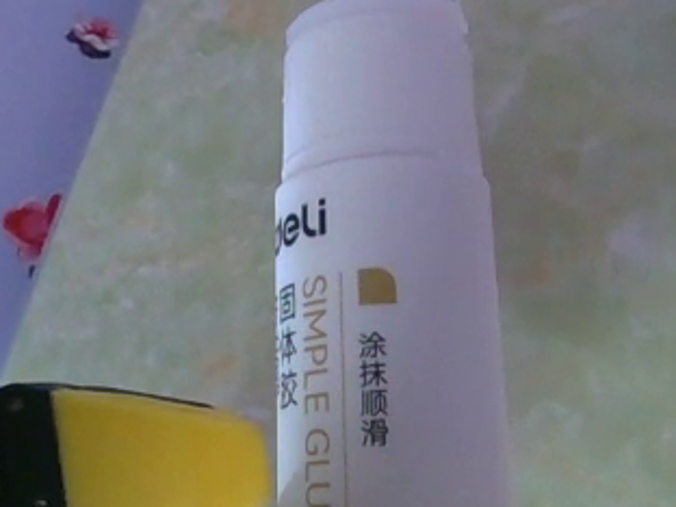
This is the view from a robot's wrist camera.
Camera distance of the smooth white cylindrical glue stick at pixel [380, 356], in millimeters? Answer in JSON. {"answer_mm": 84}
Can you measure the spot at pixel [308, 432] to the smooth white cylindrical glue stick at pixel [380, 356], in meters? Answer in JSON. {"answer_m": 0.011}
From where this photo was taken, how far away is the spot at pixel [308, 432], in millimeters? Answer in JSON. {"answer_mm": 85}
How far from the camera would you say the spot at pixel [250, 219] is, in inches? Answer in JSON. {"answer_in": 19.6}
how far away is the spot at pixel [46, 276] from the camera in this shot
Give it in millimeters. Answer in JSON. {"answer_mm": 659}
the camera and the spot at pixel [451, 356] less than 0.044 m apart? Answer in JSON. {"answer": false}
